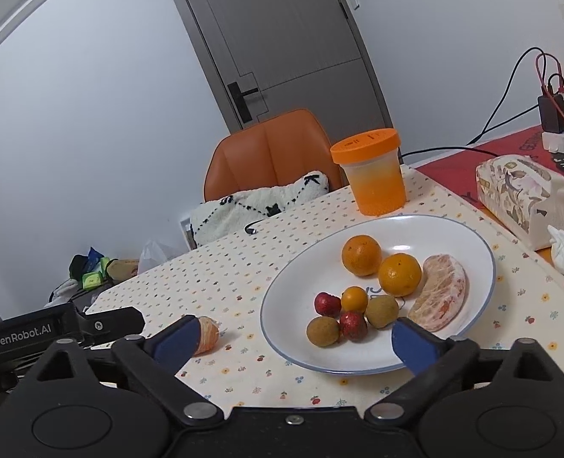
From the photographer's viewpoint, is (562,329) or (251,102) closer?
(562,329)

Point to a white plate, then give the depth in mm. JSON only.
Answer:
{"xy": [473, 234], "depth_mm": 244}

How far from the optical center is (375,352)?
22.3 cm

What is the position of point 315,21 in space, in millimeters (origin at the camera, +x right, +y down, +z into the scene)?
(171, -1148, 1483)

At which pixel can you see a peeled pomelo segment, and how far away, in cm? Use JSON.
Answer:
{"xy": [441, 292], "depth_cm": 22.2}

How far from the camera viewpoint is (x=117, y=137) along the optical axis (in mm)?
1633

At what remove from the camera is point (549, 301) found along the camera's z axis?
179 millimetres

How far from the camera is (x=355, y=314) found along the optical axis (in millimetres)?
241

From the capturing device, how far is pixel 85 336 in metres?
0.138

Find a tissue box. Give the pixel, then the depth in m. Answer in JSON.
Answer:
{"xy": [531, 196], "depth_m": 0.226}

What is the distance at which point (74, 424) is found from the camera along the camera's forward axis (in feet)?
0.141

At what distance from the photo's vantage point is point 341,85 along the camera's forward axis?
5.331 feet

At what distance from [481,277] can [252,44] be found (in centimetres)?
169.1

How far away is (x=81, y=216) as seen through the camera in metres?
1.762

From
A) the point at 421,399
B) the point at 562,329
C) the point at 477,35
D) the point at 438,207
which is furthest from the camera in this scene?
the point at 477,35

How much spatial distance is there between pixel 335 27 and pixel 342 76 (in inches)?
11.95

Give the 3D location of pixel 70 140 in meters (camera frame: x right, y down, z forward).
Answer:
(-1.300, -0.556, 1.597)

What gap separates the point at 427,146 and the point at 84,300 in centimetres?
223.4

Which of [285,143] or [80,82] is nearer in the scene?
[285,143]

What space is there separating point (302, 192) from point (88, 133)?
4.892ft
